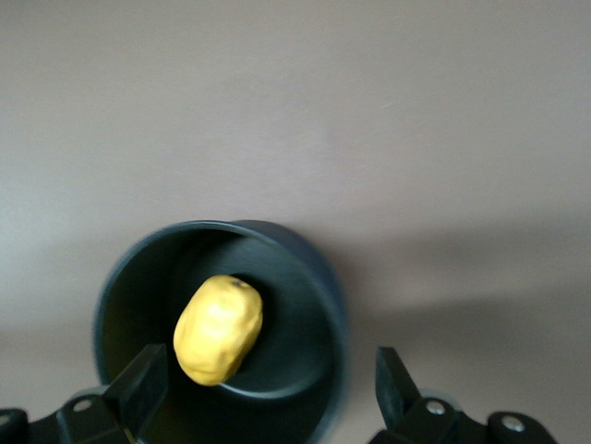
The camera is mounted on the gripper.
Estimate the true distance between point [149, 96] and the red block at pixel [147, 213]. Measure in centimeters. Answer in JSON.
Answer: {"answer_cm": null}
Where along the depth axis is point [132, 140], counting from the camera, in centimeters? Answer in JSON.
Answer: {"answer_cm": 31.7}
